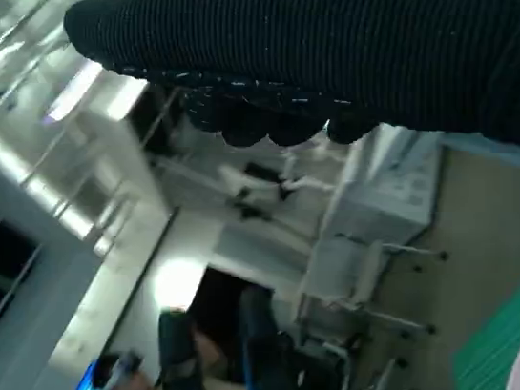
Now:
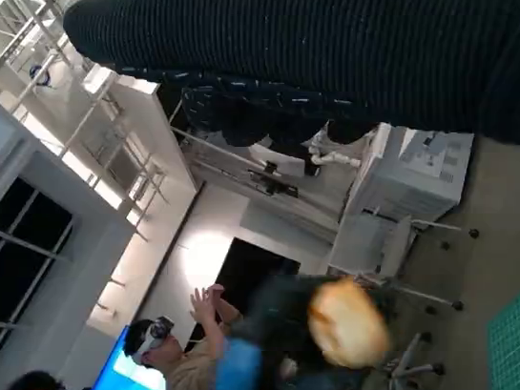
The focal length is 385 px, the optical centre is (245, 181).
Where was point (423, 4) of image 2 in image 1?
on the gripper
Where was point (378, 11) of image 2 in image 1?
on the gripper
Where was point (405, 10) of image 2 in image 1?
on the gripper
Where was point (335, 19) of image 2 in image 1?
on the gripper
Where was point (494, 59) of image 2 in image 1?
on the gripper
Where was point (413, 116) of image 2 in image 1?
on the gripper
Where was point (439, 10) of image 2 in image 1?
on the gripper
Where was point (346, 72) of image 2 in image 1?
on the gripper
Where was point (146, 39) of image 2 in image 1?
on the gripper
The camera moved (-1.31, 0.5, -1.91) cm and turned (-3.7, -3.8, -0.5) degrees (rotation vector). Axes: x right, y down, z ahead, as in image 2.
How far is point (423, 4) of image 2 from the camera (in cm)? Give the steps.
Match in image 1: it moves with the camera, so can't triangulate
Depth by eye ≈ 6.5 cm
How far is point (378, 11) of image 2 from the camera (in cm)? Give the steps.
Match in image 1: it moves with the camera, so can't triangulate
Depth by eye ≈ 6.8 cm
